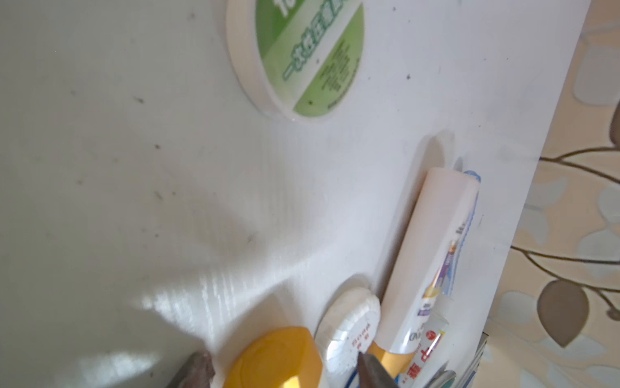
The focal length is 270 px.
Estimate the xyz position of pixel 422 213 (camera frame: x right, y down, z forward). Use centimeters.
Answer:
(6.1, 1.1, 15.8)

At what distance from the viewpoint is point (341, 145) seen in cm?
10.8

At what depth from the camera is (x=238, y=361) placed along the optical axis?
0.317ft

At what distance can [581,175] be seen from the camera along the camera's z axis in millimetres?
417

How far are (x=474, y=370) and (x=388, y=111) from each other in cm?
61.1

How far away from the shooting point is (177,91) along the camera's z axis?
0.209ft

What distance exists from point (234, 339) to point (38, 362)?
0.06m

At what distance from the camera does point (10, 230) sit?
0.05m

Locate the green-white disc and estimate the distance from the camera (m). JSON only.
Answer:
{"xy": [311, 40], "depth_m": 0.078}

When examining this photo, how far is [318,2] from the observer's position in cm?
7.6

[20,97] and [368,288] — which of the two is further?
[368,288]

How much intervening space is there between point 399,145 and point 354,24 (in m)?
0.06

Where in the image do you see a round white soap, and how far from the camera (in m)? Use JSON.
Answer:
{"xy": [352, 325], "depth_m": 0.137}

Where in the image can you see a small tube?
[430, 337]

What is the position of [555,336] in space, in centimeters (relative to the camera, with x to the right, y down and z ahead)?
(39.9, 22.1, 47.9)

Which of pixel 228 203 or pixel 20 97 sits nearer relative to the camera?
pixel 20 97

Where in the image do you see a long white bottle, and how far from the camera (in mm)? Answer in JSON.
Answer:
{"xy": [432, 256], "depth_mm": 155}

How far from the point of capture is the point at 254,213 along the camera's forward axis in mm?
88

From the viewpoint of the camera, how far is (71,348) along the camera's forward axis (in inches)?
2.36

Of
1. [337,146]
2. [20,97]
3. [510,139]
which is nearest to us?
[20,97]

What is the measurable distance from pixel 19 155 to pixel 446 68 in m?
0.17
